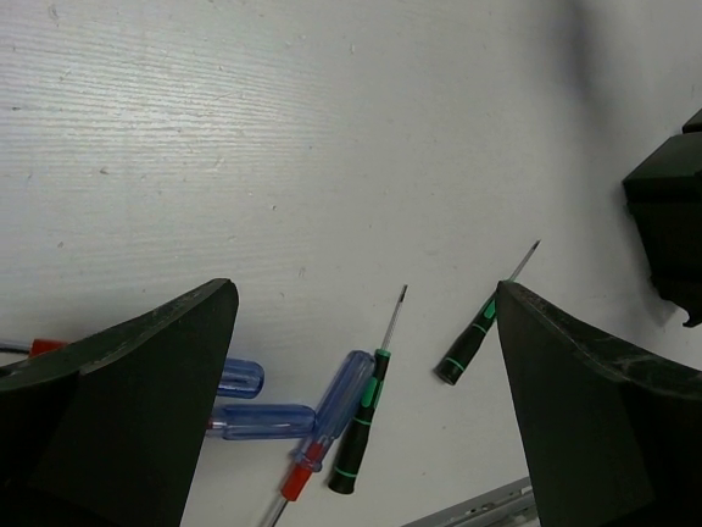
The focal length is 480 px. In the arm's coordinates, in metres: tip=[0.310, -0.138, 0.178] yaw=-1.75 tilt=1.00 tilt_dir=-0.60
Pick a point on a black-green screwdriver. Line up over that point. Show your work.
Black-green screwdriver: at (356, 438)
Where the gripper would land: (231, 264)
Error right in the image ~ 0.081 m
Error up in the image ~ -0.122 m
Image right, in the arm's axes = (cos(yaw), sin(yaw)) = (cos(-1.75), sin(-1.75)) = (-0.178, -0.984)
Image up, in the arm's axes = (-sin(yaw), cos(yaw)) = (0.984, -0.178)
Move = error right * image right + error up * image up = 0.081 * (-0.178, -0.984) + (-0.122) * (0.984, -0.178) = (-0.134, -0.058) m
Goal = tip + move = (0.310, -0.138) + (-0.134, -0.058) = (0.176, -0.196) m
Length of the move = sqrt((-0.134)**2 + (-0.058)**2) = 0.146 m
Lined up before the move (within 0.02 m)? 0.146 >= 0.02, so no
